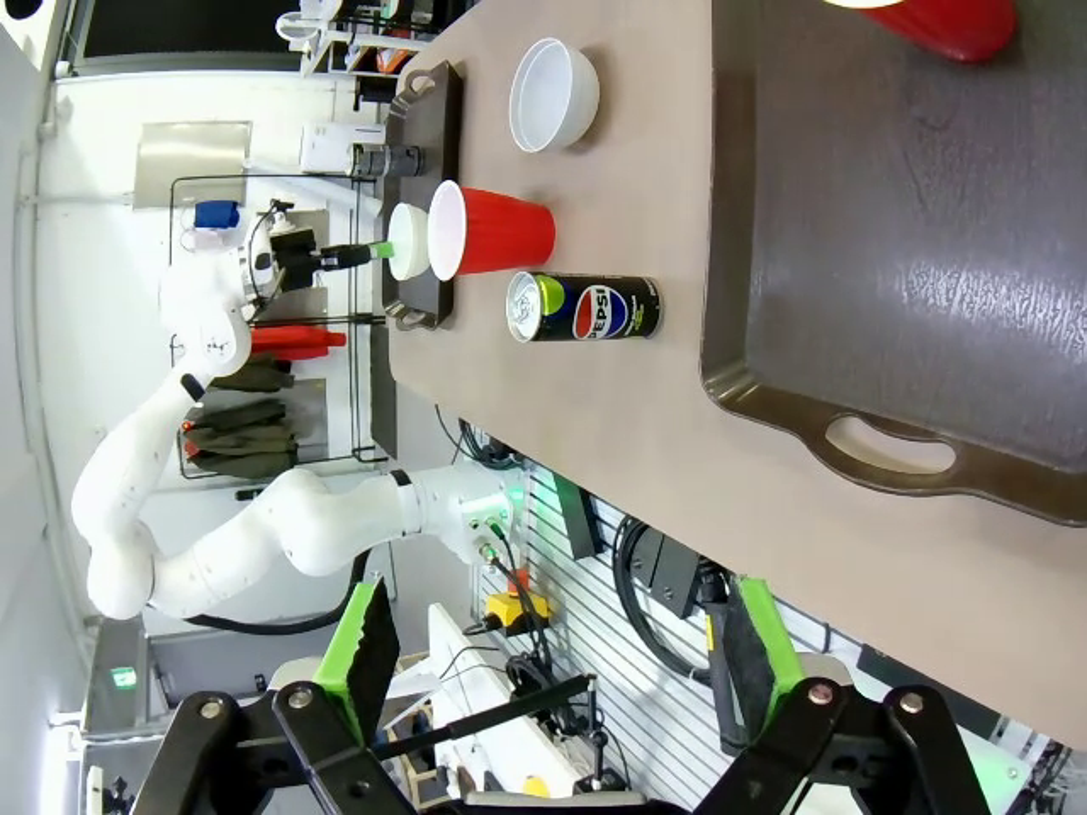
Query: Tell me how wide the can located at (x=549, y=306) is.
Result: Approximately 4.6 centimetres
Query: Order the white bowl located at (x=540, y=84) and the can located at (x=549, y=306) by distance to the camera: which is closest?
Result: The can
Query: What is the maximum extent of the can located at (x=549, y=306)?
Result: Approximately 12.1 centimetres
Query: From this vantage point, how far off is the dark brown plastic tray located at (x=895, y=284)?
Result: Approximately 30.2 centimetres
